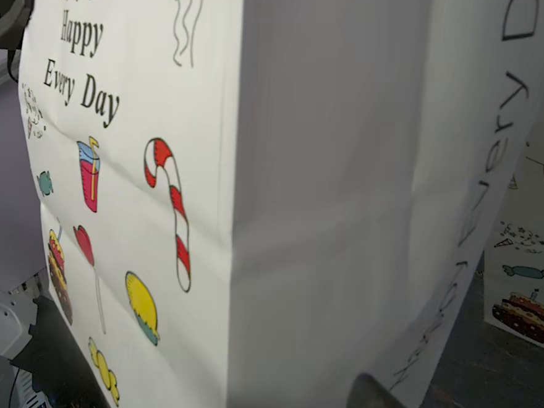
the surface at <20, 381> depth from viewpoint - 613 millimetres
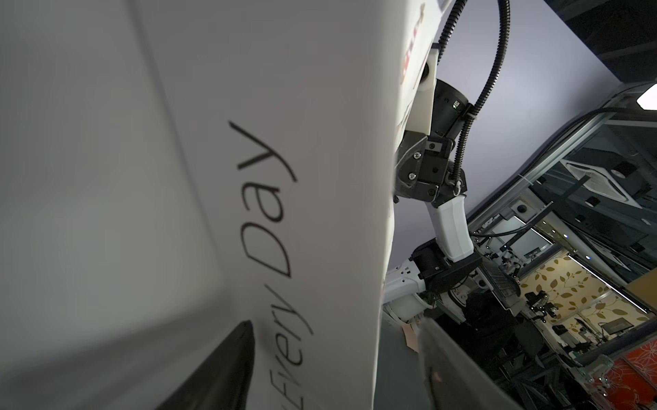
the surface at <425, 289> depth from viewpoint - 510 millimetres
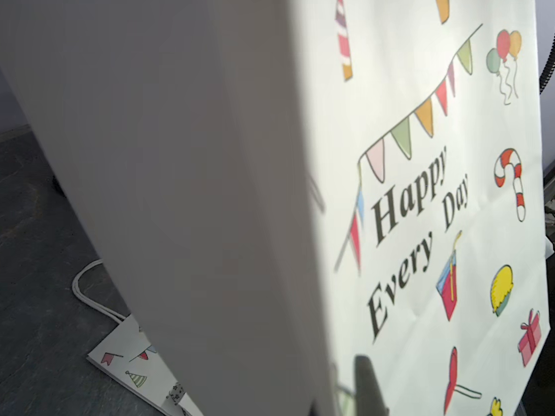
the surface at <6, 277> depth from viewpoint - 548 millimetres
